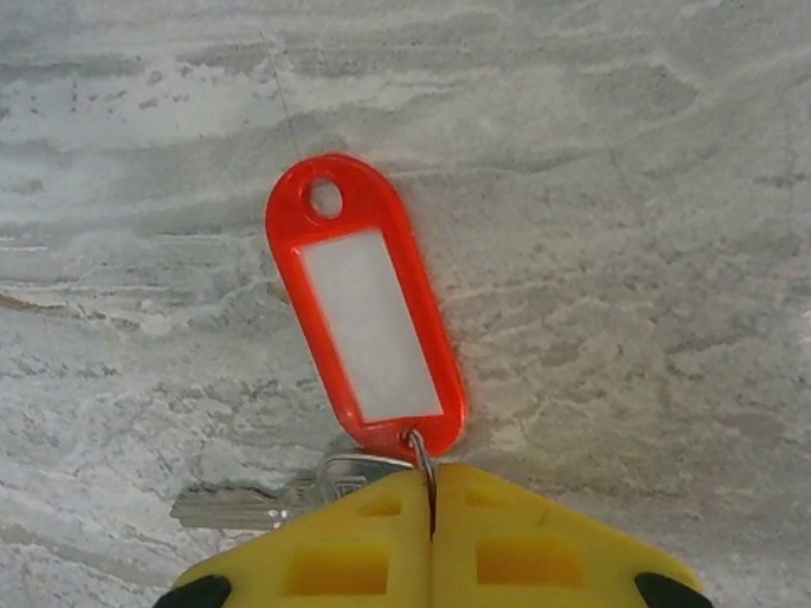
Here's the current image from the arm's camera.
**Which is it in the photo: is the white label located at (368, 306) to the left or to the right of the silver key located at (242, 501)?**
right

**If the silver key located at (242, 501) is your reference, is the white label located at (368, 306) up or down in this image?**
up

